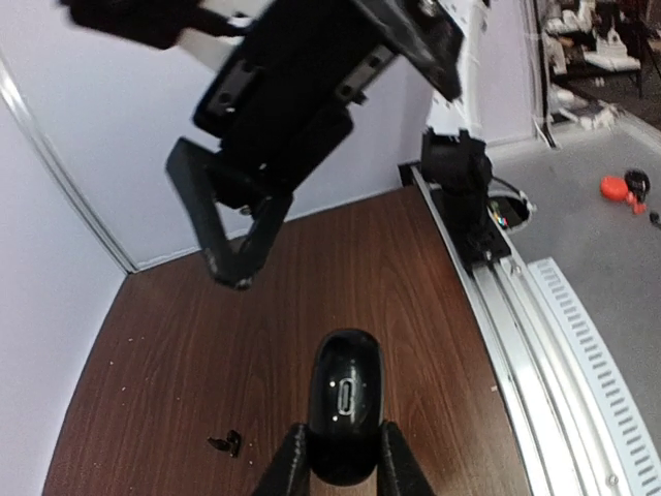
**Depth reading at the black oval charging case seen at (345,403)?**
0.078 m.

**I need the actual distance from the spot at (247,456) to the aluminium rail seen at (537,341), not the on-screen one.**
0.344 m.

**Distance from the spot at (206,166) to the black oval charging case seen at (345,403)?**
0.115 m.

